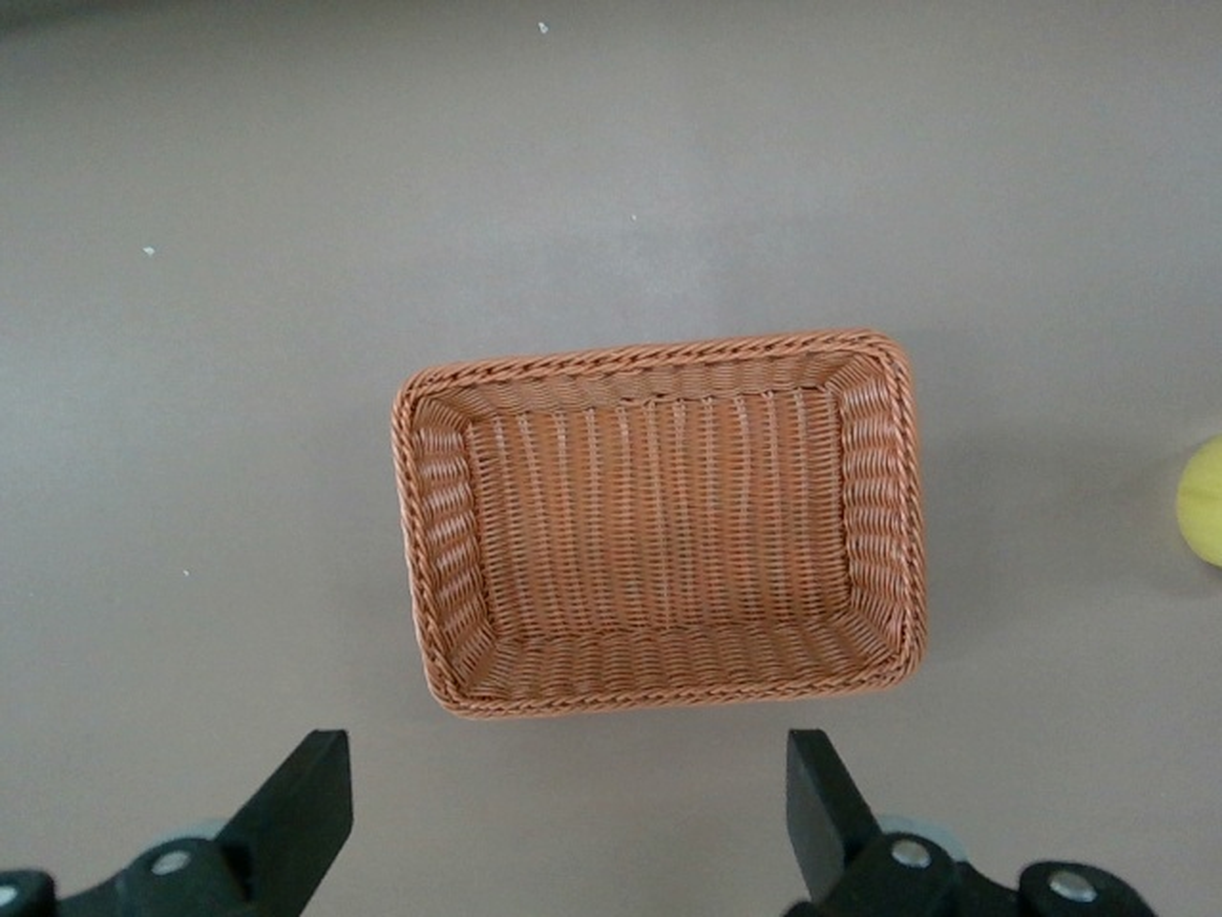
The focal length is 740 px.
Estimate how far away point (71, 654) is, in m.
0.580
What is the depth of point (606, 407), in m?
0.539
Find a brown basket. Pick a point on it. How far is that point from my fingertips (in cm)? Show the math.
Where the fingertips would meet: pixel (570, 746), depth ≈ 16.4 cm
Brown basket: pixel (680, 524), depth ≈ 54.7 cm
Ahead = object depth − fingertip depth = 54.7 − 16.4 = 38.3 cm
Right of the fingertips ≈ 5.7 cm
Down from the fingertips ≈ -2.0 cm
Distance = √(ahead² + right² + down²) = √(38.3² + 5.7² + (-2.0)²) = 38.8 cm
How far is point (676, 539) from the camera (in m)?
0.547
